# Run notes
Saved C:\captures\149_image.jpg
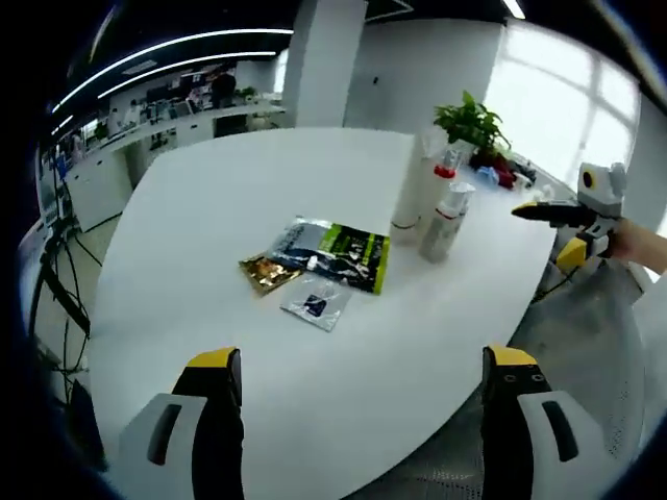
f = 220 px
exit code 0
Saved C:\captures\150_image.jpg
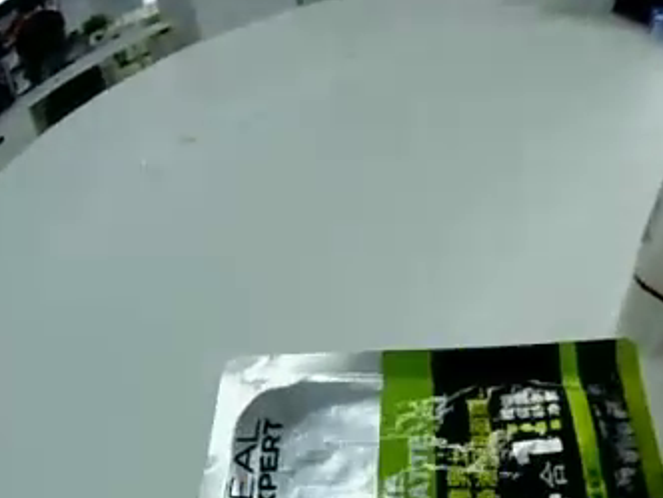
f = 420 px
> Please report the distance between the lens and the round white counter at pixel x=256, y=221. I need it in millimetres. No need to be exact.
235 mm
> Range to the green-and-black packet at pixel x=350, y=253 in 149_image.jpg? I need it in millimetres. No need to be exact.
309 mm
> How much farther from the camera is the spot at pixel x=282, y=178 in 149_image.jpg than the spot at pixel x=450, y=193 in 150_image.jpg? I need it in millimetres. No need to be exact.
250 mm
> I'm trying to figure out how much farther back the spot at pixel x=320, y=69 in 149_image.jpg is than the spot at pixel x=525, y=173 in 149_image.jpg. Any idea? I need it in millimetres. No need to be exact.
804 mm
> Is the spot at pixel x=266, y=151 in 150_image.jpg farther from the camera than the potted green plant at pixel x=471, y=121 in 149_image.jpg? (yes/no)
no
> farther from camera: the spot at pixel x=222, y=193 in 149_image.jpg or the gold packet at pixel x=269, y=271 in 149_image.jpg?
the spot at pixel x=222, y=193 in 149_image.jpg
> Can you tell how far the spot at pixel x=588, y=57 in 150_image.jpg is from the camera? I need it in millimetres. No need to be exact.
401 mm
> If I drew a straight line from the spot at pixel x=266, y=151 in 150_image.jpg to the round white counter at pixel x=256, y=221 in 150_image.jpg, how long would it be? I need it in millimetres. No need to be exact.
84 mm
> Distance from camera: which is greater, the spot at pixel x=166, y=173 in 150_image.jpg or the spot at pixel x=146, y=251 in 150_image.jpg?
the spot at pixel x=166, y=173 in 150_image.jpg
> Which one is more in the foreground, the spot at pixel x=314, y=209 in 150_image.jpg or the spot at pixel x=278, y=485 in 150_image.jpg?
the spot at pixel x=278, y=485 in 150_image.jpg
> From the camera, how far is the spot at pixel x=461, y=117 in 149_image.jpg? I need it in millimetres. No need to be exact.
823 mm
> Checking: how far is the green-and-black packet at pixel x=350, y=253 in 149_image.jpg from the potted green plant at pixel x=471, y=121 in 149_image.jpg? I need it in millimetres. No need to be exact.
1002 mm
